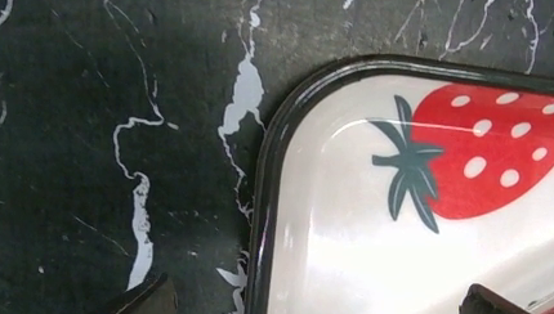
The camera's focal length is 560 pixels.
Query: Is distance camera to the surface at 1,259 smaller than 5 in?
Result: No.
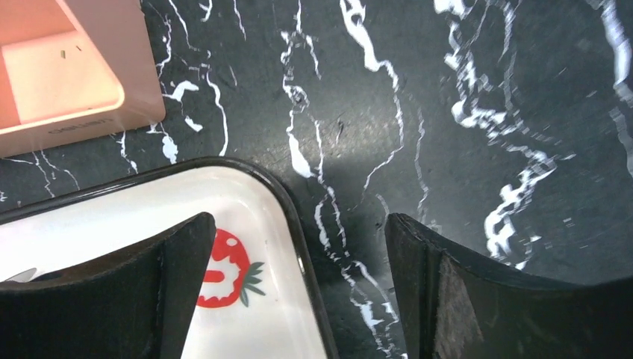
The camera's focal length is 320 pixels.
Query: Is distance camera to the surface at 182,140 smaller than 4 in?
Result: No.
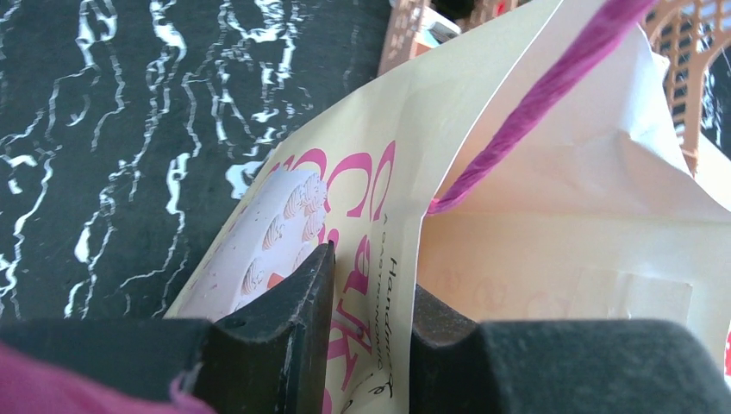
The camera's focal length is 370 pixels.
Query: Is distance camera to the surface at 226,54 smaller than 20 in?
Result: Yes.
